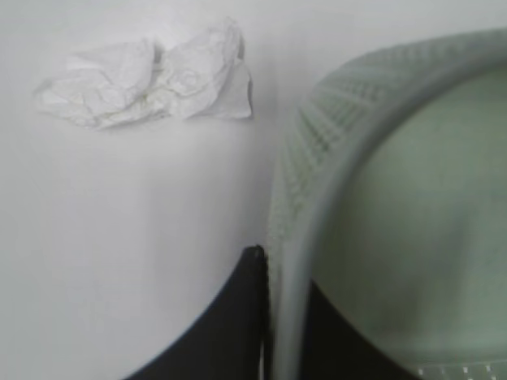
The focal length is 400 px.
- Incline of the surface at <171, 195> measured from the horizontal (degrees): 0
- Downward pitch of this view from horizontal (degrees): 75
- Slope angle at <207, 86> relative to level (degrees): 55
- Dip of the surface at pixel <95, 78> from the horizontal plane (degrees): 8
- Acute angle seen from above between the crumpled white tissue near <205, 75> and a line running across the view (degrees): 4
